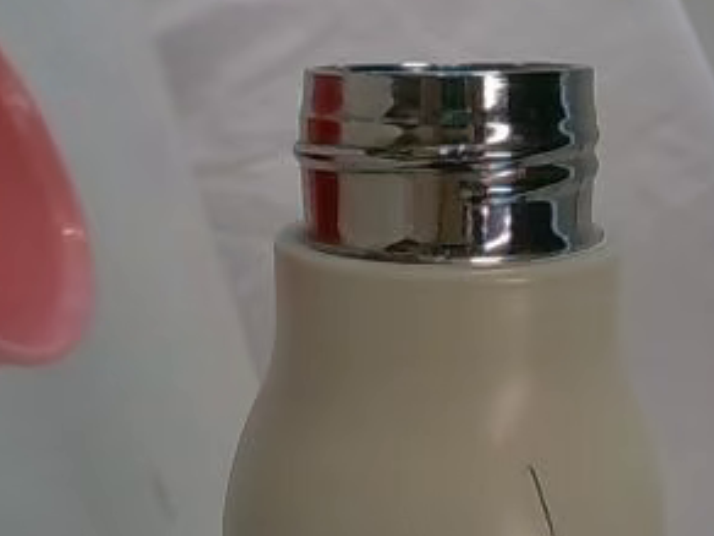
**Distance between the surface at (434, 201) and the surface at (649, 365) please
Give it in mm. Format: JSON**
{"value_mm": 466}

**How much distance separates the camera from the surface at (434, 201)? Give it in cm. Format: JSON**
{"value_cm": 12.0}

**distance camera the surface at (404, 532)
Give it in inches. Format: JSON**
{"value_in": 4.8}

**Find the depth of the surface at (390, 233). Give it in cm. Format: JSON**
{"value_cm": 12.2}

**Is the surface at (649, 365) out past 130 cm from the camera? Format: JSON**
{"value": false}

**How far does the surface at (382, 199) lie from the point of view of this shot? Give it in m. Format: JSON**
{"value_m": 0.122}

